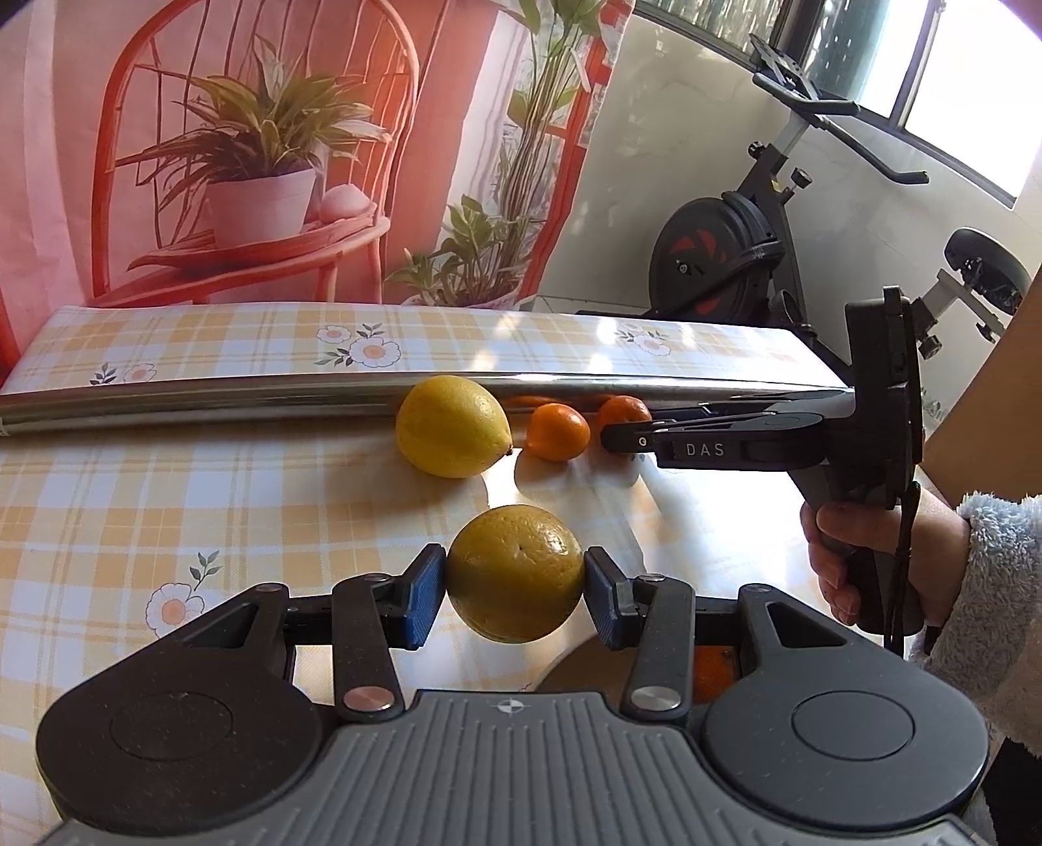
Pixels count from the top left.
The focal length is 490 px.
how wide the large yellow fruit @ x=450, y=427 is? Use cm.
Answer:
5.7 cm
